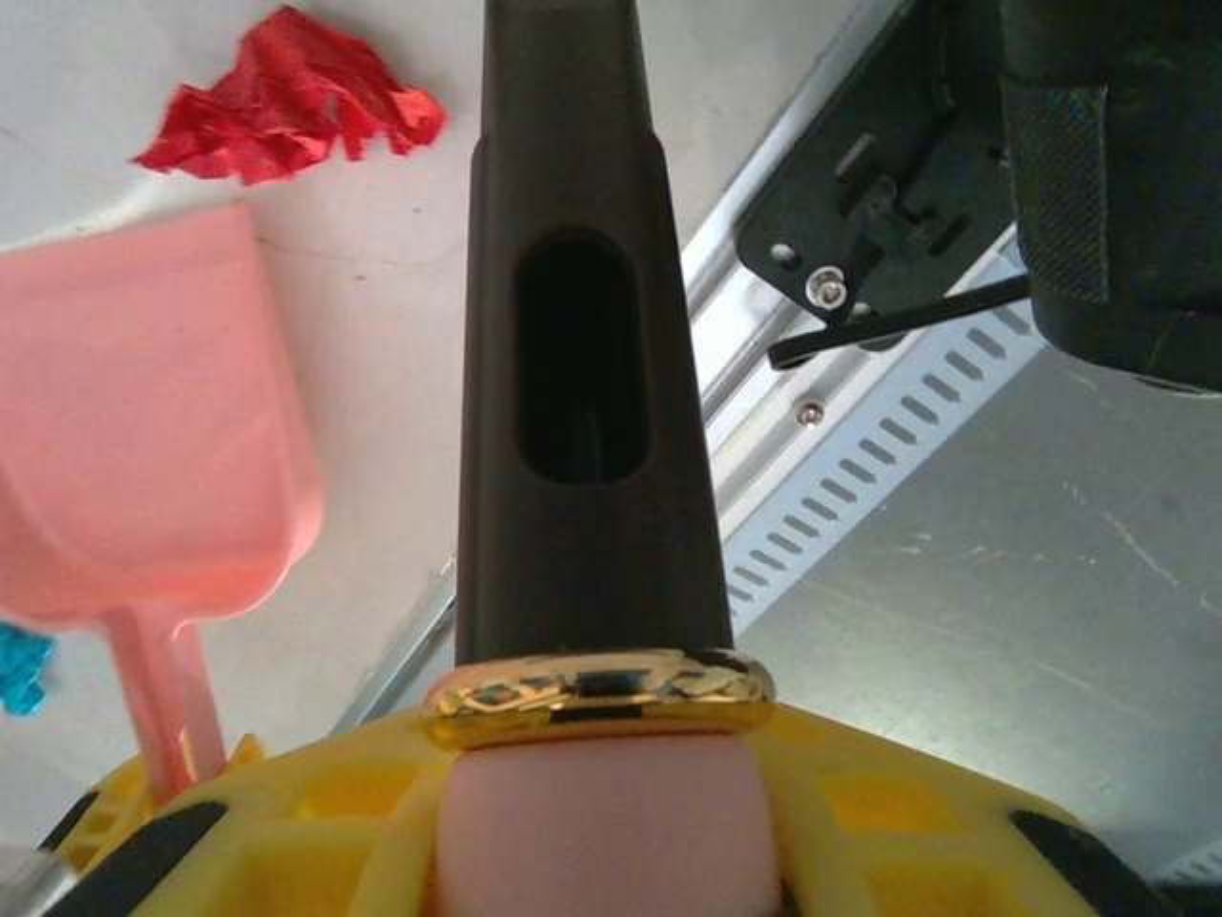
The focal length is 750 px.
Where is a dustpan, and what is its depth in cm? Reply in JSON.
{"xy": [163, 495], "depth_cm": 29.3}
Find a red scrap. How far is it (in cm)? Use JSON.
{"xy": [302, 86], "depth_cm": 19.9}
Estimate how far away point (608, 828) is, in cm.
5.6
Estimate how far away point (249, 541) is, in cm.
28.6
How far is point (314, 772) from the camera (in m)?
0.07
